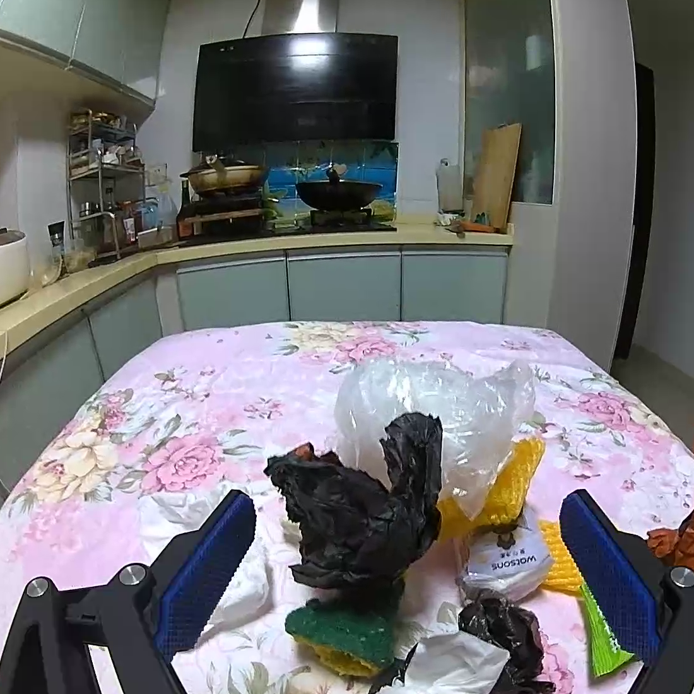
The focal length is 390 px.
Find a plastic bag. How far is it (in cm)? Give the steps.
Location: (444, 412)
Edge pixels: (342, 380), (512, 445)
Apparent size = sqrt((512 - 342)**2 + (445 - 380)**2) = 182 px
Physical size ~ 9.0 cm
Depth = focal length * physical size / apparent size = 390 * 9.0 / 182 = 19.3 cm
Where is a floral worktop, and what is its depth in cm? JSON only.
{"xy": [166, 412], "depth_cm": 34.5}
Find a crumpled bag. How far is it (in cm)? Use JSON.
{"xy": [362, 513], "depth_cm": 13.8}
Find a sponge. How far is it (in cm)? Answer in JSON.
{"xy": [343, 629], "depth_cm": 14.3}
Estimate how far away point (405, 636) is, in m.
0.171
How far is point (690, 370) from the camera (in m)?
1.897
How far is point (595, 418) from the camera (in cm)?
35.4
